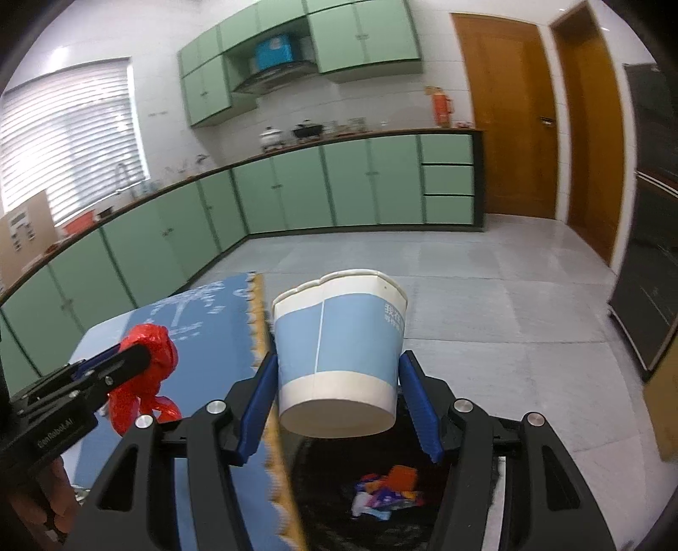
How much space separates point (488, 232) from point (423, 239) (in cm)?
54.4

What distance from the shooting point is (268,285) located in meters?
1.581

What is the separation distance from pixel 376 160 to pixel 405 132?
0.306m

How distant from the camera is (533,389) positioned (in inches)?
25.67

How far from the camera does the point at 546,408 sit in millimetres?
575

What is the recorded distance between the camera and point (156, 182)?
71.77 inches

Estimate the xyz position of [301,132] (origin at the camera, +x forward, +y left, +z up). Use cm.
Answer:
(191.7, 32.6, 133.5)

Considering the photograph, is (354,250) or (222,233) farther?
(222,233)

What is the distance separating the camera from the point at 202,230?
6.169 feet

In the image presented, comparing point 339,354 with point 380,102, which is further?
point 380,102

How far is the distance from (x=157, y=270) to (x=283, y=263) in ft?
3.054

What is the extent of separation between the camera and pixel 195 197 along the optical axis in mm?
1766

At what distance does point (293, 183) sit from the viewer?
2010 millimetres

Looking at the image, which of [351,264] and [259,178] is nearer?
[351,264]

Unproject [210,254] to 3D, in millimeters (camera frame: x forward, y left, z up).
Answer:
(1983, 1081, 290)

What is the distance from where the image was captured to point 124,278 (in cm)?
125.0

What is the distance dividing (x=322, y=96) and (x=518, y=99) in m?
1.836

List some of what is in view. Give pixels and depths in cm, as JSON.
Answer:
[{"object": "bin", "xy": [322, 505], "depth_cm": 34.8}]
